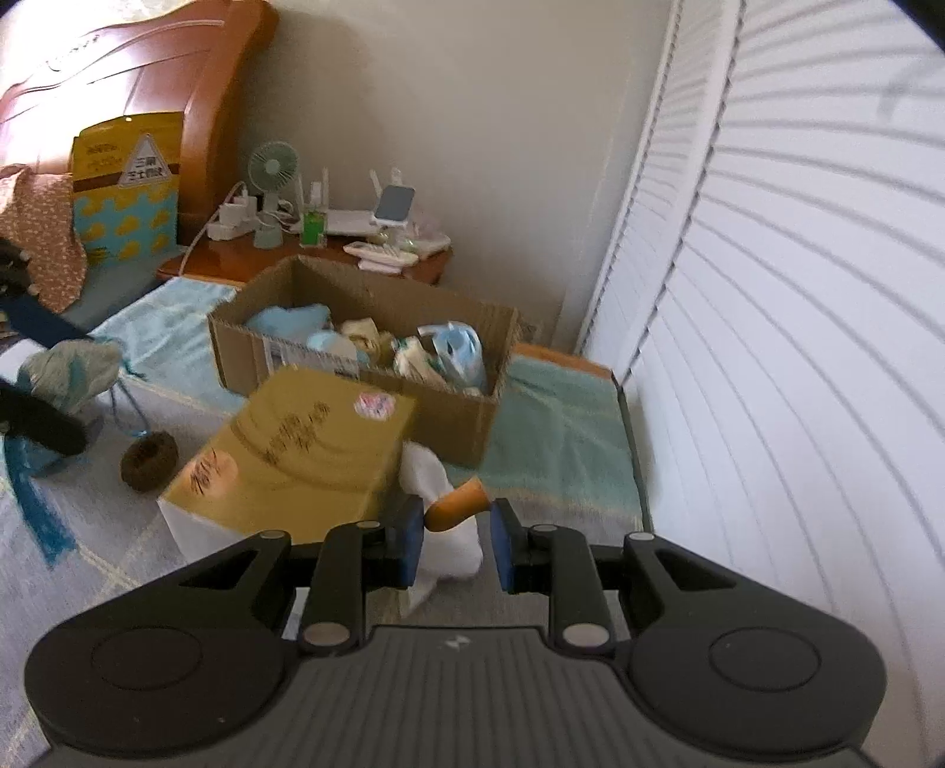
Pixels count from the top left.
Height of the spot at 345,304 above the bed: 3.6 cm
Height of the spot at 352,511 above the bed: 5.7 cm
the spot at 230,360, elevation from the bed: 3.5 cm
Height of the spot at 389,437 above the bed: 5.6 cm
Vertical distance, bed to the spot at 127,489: 0.0 cm
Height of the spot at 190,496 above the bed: 5.8 cm
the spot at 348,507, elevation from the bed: 5.7 cm
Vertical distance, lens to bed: 21.3 cm
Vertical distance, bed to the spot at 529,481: 0.0 cm
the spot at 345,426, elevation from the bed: 5.8 cm
